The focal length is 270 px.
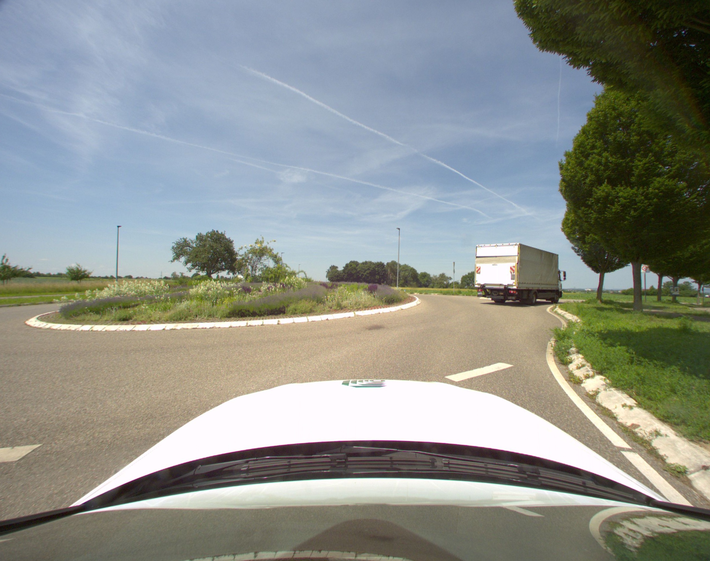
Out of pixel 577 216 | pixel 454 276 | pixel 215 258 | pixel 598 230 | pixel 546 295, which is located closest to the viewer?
pixel 598 230

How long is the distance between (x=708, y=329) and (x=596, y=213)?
15.6ft

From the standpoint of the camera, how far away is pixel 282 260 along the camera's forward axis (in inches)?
753

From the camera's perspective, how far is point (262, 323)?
9.00 metres

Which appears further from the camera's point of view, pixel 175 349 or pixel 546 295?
pixel 546 295

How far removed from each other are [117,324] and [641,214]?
1796 centimetres

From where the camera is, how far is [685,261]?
19.7 metres

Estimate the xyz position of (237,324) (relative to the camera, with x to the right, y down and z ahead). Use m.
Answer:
(-4.06, 1.49, 8.83)

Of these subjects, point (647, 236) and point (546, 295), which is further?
point (546, 295)

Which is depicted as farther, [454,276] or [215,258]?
[215,258]

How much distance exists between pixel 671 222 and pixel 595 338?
6846 mm

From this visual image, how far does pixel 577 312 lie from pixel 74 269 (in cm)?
5291

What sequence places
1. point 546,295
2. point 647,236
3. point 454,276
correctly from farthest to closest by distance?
point 454,276
point 546,295
point 647,236

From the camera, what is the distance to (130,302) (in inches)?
441

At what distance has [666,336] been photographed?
5.88 metres

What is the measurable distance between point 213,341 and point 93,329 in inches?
212

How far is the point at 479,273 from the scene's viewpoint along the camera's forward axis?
646 inches

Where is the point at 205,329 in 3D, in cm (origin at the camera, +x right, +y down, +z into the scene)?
(-491, 158, 845)

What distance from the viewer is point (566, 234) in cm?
1780

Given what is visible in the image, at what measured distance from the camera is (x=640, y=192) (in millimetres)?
9040

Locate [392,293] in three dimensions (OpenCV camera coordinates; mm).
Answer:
(1808, 789, 14649)

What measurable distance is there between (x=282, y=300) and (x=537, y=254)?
15635 mm

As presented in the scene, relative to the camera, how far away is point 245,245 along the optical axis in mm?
19153
